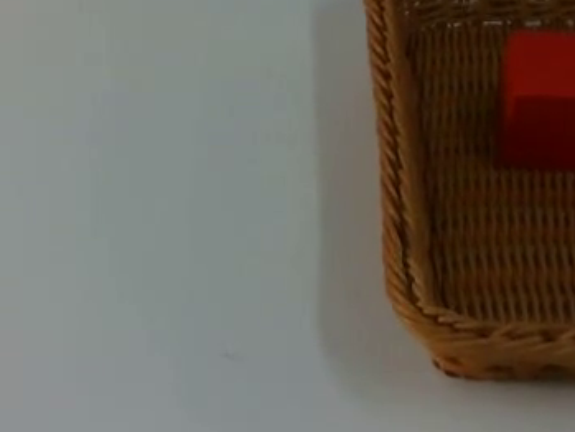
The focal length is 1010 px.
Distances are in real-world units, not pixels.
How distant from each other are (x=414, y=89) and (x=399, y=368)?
0.576 feet

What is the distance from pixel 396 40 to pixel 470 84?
71mm

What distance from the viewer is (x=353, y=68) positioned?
60.3cm

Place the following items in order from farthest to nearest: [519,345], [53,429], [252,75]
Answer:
[252,75] → [53,429] → [519,345]

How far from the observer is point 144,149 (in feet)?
1.823

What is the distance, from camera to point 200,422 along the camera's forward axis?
44.3 cm

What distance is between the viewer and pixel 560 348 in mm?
395

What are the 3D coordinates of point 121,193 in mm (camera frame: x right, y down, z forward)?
(-88, -12, 534)

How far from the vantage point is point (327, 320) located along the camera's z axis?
480mm

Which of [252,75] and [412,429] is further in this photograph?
[252,75]

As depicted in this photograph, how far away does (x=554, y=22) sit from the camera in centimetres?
60.9

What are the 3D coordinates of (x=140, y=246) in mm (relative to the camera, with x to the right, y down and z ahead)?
(-74, 15, 510)

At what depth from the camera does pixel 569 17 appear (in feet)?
1.998

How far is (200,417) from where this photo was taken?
445mm

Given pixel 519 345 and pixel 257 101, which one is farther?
pixel 257 101

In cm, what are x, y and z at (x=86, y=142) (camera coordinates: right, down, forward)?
(-11.1, -4.1, 55.9)

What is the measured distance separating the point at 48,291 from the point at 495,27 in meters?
0.304

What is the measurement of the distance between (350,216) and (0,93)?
0.720ft

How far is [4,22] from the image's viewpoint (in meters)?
0.629

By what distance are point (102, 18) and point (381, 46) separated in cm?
20.4

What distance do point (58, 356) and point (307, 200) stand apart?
15.3 cm

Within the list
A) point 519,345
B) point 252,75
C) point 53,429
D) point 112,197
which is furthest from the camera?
point 252,75

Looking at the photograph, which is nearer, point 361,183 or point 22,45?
point 361,183
